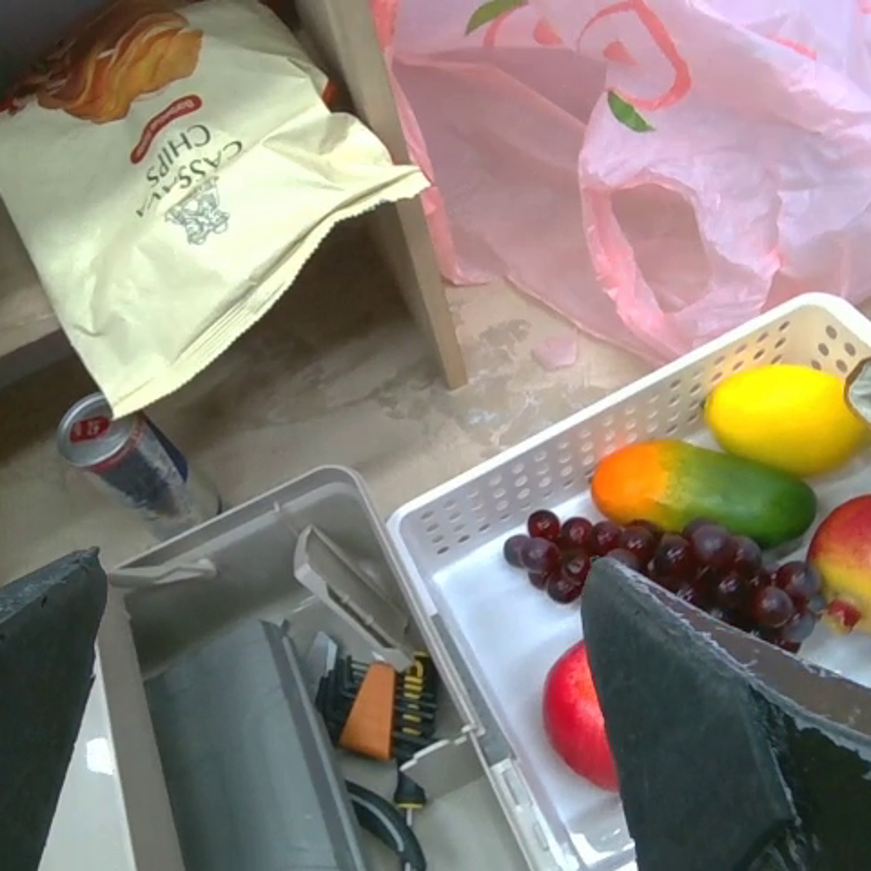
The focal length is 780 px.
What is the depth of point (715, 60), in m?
0.41
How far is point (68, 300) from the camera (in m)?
0.39
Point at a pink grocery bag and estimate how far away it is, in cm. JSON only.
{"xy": [766, 146], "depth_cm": 42.3}
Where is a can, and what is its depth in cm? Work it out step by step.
Position in the image: (131, 454)
Endpoints: (115, 494), (163, 434)
Size in the image = √((163 − 115)² + (494 − 434)²) = 77 px
Real size ≈ 4.6 cm
Distance from the camera = focal length × real size ÷ size in the image = 780 × 4.6 ÷ 77 = 46.6 cm
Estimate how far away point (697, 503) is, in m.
0.43
